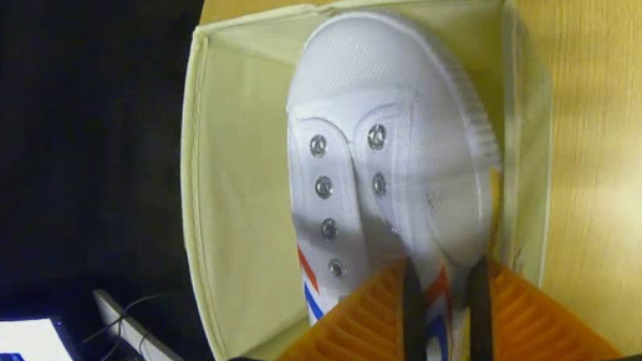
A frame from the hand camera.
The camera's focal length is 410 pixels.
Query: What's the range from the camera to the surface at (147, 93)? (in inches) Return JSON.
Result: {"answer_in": 33.3}
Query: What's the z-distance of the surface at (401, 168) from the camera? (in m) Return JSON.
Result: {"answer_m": 0.134}
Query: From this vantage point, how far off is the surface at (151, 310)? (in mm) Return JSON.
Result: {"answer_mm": 841}
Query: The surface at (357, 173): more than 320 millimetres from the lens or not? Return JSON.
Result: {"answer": false}
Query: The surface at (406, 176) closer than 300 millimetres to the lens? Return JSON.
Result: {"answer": true}
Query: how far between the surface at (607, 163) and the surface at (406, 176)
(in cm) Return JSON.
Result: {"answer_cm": 21.5}
